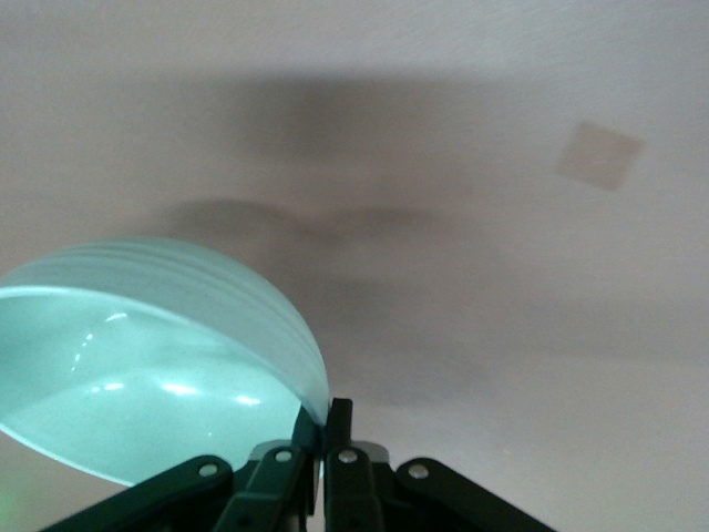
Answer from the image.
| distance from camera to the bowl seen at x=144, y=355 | 7.6 inches. |
